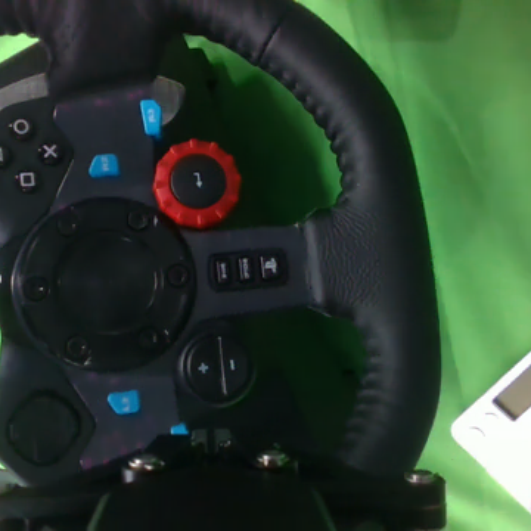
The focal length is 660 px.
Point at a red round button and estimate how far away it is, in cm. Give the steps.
Position in the image: (196, 185)
Edges: (190, 226), (204, 141)
Apparent size = sqrt((204 - 190)^2 + (226 - 141)^2) = 86 px
True size ≈ 3.5 cm
Depth = focal length * true size / apparent size = 660 * 3.5 / 86 = 26.9 cm
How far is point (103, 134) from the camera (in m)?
0.267
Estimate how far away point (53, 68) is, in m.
0.262
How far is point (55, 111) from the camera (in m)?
0.264
